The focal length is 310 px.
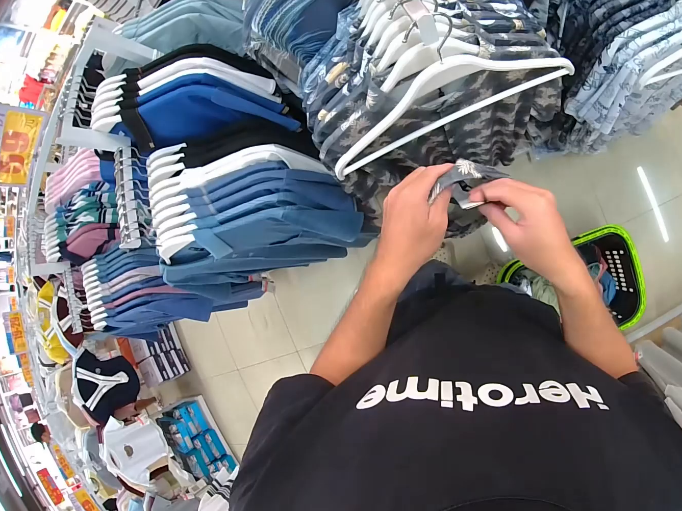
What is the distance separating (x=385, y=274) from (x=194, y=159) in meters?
0.462

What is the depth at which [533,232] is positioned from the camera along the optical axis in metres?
0.268

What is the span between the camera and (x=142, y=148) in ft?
1.716

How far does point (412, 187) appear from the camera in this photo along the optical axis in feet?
1.066

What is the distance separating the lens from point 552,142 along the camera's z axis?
1069 mm

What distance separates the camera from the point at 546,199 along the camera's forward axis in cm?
26.2

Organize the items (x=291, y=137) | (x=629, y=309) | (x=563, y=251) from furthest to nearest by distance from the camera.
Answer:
(x=629, y=309), (x=291, y=137), (x=563, y=251)

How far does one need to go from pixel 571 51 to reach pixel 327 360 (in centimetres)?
72.4

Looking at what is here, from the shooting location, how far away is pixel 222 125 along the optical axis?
21.93 inches

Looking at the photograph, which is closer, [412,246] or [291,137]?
[412,246]

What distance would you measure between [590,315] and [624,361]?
0.101 metres

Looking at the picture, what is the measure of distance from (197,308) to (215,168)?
0.571 metres

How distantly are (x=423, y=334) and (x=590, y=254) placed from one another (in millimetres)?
1050

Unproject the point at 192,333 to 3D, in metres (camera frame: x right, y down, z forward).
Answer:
(-1.279, 0.628, 2.354)

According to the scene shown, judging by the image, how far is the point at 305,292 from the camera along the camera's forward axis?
1766 millimetres

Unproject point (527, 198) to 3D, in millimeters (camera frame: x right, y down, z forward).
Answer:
(183, -59, 267)

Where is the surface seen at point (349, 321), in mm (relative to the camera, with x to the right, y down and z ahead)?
(10, 80, 376)

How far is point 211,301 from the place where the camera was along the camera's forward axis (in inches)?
38.02

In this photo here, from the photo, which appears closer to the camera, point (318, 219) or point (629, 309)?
point (318, 219)

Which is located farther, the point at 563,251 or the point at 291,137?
the point at 291,137

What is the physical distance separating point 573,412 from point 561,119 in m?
0.953

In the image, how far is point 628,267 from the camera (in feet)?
2.486

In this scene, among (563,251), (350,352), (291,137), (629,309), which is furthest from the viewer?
(629,309)
